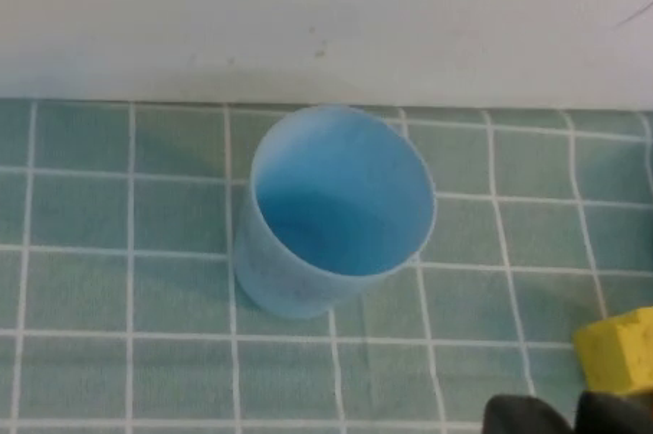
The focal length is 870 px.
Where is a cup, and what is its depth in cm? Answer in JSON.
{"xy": [340, 207], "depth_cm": 44.4}
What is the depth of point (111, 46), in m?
0.42
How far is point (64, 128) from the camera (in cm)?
46.9
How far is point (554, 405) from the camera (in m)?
0.45
